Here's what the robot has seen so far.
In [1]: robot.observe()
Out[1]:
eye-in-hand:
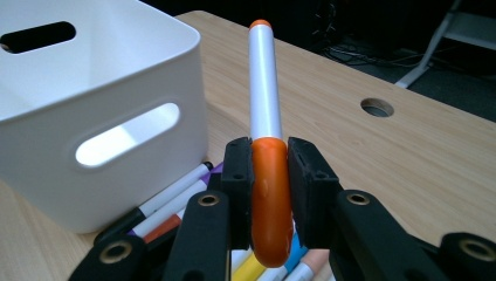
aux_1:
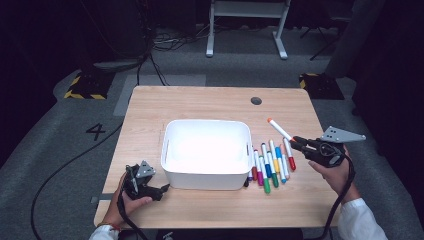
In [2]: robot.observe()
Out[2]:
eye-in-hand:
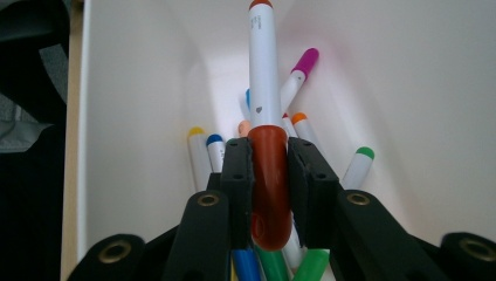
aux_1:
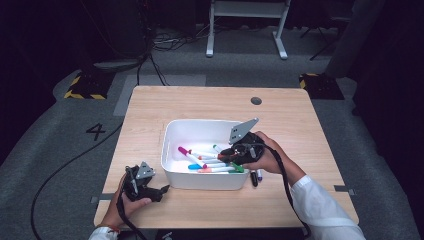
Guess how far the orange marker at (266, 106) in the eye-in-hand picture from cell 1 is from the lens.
12.3 cm
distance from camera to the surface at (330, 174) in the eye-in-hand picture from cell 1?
7.4 cm
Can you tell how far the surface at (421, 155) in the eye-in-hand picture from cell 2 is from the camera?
17.5 cm
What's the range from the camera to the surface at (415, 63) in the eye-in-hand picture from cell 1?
182.3 cm
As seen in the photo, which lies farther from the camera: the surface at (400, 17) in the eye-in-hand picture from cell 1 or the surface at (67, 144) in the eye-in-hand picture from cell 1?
the surface at (400, 17) in the eye-in-hand picture from cell 1
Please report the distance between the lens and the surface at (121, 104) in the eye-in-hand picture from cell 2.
11.9 cm
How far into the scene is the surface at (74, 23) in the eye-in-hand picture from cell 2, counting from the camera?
29.8 cm
